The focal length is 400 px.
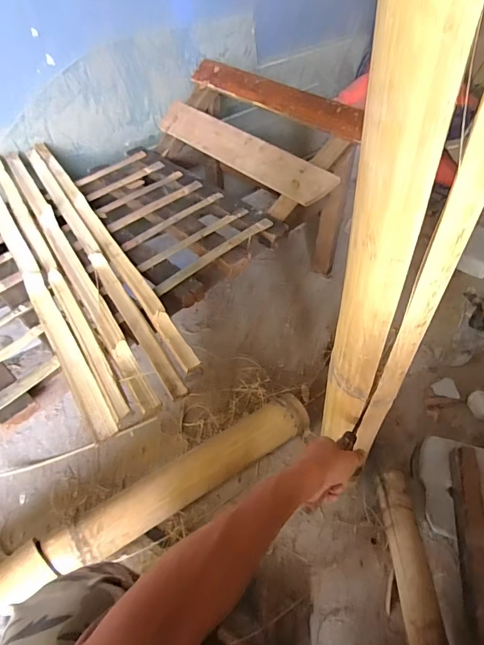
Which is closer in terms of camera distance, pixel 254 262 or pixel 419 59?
pixel 419 59

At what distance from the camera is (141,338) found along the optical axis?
30.00 inches

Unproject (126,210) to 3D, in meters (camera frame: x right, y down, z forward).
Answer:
(-0.301, -0.299, 1.079)

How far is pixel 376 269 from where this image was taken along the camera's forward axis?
40.7 centimetres

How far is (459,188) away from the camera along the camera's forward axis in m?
0.300

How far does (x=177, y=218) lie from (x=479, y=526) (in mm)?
957

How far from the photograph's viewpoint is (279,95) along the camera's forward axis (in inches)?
44.42

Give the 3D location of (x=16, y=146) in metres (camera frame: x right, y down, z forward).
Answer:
(-0.706, -0.558, 1.309)

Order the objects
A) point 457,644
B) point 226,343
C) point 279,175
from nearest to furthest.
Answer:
point 457,644
point 279,175
point 226,343

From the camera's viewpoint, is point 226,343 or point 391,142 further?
point 226,343

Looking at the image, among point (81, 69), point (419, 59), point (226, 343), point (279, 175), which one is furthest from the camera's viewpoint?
point (81, 69)

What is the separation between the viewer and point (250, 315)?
1.254 meters

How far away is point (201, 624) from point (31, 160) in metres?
1.322

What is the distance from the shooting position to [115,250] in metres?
0.933

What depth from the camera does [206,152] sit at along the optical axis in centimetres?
120.8

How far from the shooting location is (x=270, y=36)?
5.286 feet

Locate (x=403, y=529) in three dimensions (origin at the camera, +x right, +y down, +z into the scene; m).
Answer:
(0.303, 0.386, 0.712)

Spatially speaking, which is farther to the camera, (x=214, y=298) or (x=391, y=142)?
(x=214, y=298)

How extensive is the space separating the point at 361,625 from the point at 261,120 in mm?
1757

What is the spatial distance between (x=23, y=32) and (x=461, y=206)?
1.414 metres

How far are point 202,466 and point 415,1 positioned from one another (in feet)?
2.616

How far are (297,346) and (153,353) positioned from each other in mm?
531

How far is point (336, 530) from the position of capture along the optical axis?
2.713 feet
